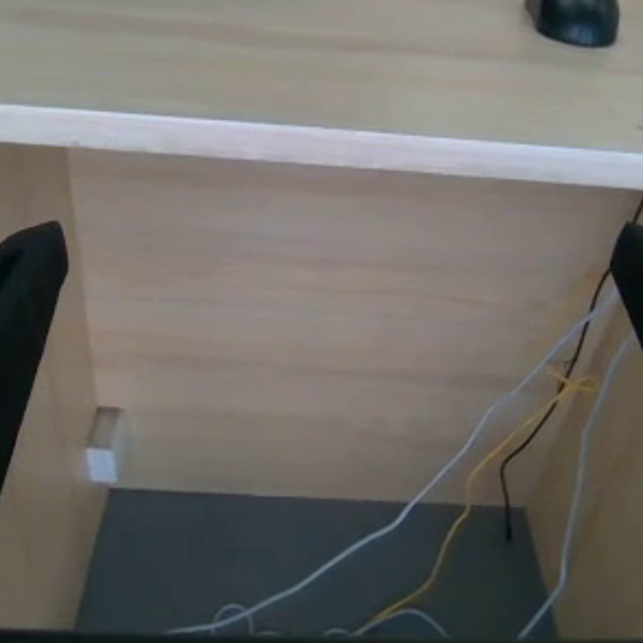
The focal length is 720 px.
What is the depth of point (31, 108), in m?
0.305
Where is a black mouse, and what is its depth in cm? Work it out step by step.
Position in the image: (571, 1)
Edges: (528, 10), (617, 10)
Apparent span = 617 - 528 = 89 px
Actual span ~ 5.3 cm
Distance from the camera = focal length * actual span / apparent span = 720 * 5.3 / 89 = 42.9 cm
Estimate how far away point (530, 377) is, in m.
1.022
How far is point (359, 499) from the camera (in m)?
1.223
